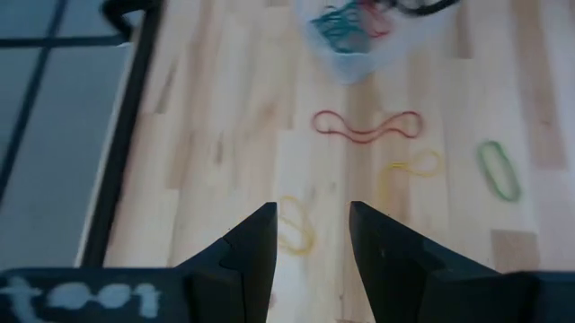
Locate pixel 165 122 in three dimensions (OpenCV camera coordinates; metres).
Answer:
(-0.188, -0.064, 0.441)

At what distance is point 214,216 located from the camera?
0.389 m

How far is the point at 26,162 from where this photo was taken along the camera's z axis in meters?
1.507

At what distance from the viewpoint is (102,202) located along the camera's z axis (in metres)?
0.407

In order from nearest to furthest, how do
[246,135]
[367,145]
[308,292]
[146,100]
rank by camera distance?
[308,292], [367,145], [246,135], [146,100]

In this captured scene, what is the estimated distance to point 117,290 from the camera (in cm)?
3.5

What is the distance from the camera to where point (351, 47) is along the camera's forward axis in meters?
0.424

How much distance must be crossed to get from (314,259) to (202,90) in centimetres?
29.7

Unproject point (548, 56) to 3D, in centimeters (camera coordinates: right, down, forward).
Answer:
(33.7, -14.2, 37.5)

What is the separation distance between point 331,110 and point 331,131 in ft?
0.101

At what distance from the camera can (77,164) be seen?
1.454m

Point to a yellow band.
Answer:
(297,225)

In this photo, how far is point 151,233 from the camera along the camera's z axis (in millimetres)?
397

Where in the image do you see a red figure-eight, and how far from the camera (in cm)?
[362,136], 38.6 cm

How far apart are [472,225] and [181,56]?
479mm

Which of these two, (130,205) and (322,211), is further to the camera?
(130,205)

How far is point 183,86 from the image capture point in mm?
454

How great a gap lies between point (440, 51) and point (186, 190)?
40.3cm

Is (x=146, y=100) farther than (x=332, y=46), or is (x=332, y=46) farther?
(x=146, y=100)
